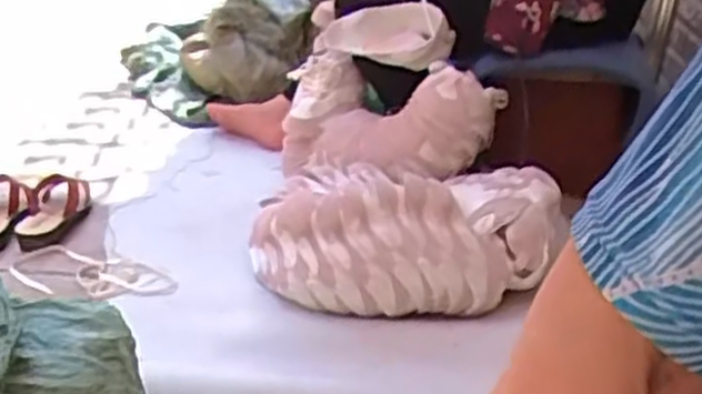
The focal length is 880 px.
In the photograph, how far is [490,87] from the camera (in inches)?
60.55

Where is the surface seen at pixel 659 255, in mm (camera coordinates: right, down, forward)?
(90, 17, 256)

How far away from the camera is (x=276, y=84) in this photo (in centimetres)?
218.4

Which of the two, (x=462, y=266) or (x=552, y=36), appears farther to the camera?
(x=552, y=36)

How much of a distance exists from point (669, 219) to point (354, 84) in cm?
154.8

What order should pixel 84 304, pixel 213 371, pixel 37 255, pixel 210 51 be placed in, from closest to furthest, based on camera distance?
pixel 84 304 < pixel 213 371 < pixel 37 255 < pixel 210 51

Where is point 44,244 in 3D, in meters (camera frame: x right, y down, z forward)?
(-0.519, 0.081, 1.478)

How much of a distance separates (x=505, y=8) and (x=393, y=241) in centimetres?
55.8

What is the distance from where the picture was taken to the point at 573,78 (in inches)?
64.73

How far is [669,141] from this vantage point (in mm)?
264

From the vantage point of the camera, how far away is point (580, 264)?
286 mm

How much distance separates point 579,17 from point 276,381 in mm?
912

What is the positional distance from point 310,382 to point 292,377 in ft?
0.08

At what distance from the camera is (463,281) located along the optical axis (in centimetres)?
127.7

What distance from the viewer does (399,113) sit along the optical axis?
5.211 ft

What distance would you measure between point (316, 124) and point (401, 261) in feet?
1.81

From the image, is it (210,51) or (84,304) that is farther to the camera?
(210,51)

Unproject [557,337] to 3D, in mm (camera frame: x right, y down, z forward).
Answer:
(64, 44, 271)

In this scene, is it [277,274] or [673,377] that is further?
[277,274]

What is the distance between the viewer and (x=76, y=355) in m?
0.61

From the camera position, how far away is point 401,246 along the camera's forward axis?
4.094 ft

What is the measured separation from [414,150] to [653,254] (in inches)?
52.93

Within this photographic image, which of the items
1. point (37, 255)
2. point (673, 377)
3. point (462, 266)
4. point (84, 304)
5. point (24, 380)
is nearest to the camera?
point (673, 377)
